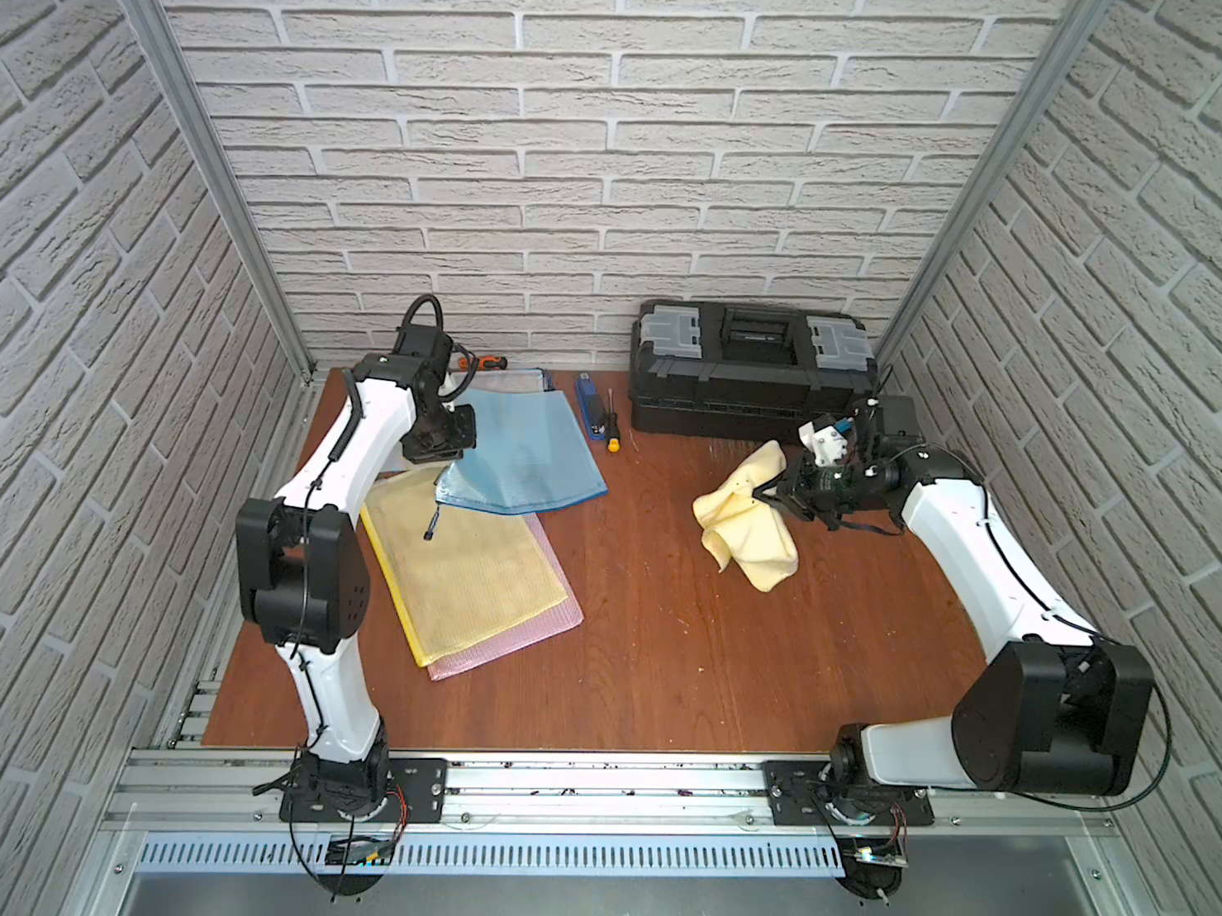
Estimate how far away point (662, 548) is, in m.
0.971
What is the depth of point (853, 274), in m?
1.105
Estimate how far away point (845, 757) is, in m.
0.671
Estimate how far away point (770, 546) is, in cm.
80.7
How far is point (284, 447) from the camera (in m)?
1.150
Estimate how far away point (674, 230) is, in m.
1.034
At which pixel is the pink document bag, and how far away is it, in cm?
(566, 617), 89.5 cm
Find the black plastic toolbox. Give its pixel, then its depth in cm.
(709, 368), 99.6 cm
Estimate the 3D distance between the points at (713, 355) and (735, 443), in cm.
19.2
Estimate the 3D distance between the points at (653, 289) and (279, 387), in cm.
75.6
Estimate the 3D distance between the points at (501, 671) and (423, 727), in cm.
12.4
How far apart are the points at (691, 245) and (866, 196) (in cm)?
28.7
